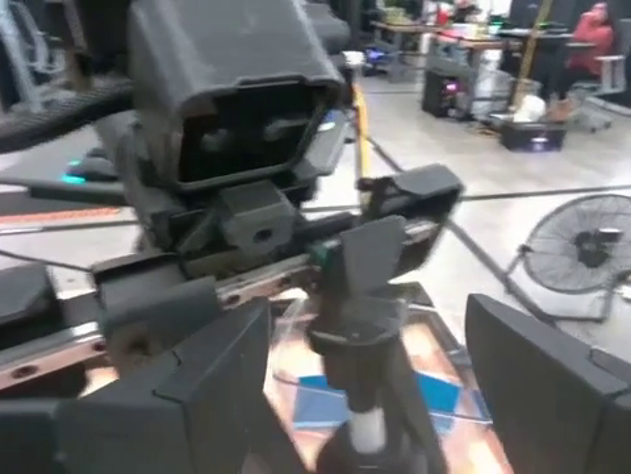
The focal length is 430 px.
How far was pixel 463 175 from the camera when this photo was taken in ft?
11.01

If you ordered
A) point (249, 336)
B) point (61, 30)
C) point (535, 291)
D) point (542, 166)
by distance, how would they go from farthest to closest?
point (542, 166) → point (535, 291) → point (61, 30) → point (249, 336)

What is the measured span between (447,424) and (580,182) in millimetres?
3356

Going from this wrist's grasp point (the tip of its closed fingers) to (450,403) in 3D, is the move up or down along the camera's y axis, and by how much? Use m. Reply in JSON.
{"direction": "down", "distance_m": 0.182}

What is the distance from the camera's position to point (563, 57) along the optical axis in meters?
3.86

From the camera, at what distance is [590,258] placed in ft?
5.90

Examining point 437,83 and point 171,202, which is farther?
point 437,83

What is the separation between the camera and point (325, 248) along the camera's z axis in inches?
6.08

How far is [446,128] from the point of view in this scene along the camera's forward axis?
14.460 feet

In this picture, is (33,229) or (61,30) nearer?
(61,30)

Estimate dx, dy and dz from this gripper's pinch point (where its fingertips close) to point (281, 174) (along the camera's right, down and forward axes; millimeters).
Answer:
(-26, -40, 34)

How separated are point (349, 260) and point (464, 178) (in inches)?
134.14

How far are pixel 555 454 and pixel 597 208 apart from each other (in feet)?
6.60

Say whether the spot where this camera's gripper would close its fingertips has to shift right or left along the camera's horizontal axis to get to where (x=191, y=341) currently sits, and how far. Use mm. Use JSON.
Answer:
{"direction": "left", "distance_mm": 37}

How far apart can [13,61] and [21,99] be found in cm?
39.4

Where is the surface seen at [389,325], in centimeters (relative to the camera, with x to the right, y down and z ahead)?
(1.8, 2.1, 10.0)

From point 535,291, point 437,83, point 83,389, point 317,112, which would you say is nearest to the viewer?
point 317,112

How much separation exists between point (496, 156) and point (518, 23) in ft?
4.81

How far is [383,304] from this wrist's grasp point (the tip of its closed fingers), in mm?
4

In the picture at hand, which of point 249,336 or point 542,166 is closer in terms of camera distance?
point 249,336

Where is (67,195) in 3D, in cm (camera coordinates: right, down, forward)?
(-54.3, -9.1, 94.8)

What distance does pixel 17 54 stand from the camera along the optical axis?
15.138 feet

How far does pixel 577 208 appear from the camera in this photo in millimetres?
1744

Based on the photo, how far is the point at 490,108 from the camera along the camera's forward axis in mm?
4474

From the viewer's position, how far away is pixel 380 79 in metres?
6.21

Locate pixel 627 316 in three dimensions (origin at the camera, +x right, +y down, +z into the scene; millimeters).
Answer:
(1459, 371, 1908)
